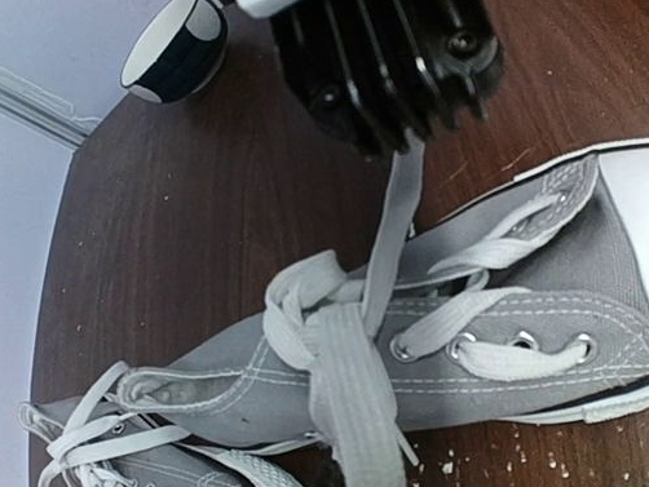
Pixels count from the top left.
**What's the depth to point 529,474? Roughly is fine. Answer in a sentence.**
Point 529,474 appears at a camera distance of 0.13m.

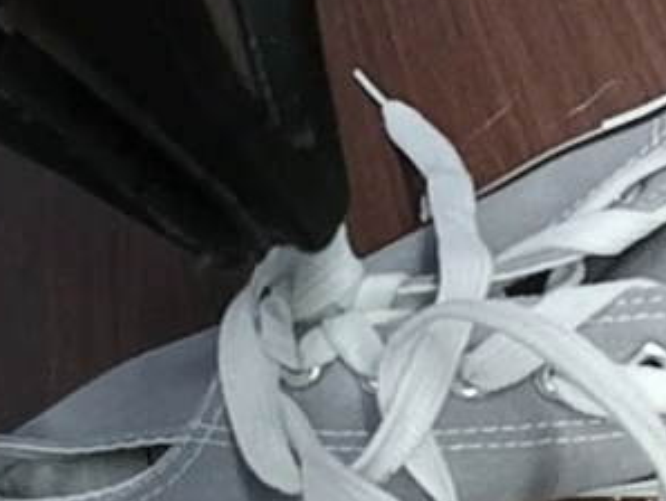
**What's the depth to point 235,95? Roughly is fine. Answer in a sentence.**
Point 235,95 appears at a camera distance of 0.10m.

